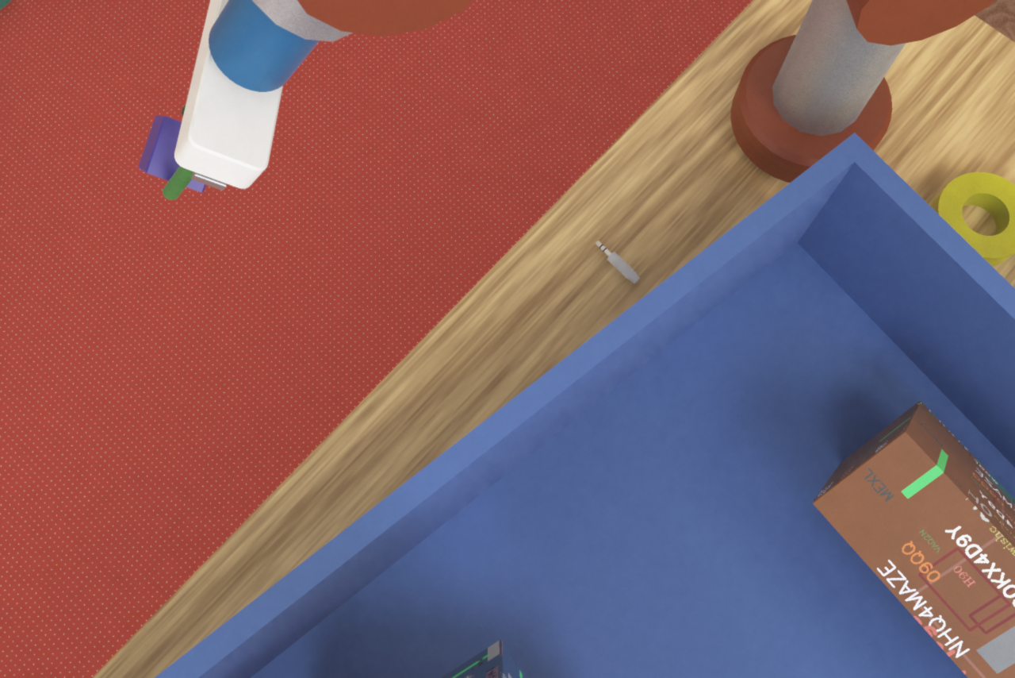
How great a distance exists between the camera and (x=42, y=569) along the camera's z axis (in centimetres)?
150.4

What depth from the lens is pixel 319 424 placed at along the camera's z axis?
1.572 m

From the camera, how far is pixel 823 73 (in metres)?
0.589

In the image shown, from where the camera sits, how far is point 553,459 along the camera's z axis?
2.019ft

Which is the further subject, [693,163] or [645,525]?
[693,163]

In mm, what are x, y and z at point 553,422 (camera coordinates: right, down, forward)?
(28, 51, 572)

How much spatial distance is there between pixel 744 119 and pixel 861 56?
10.7cm

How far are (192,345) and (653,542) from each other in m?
1.201

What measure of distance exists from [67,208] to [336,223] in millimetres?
484

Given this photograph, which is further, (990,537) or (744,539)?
(744,539)

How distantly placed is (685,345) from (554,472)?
0.124m

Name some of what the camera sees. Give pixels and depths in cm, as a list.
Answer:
- plug (619, 263): 65.1 cm

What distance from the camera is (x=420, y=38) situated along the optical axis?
1.795 m

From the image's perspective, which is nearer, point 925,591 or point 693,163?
point 925,591

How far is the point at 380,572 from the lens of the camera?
1.922 ft

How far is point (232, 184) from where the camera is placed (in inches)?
18.87

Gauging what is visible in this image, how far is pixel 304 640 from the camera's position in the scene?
583 millimetres

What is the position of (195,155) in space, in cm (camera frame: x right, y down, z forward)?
(-15.0, -8.8, 45.6)
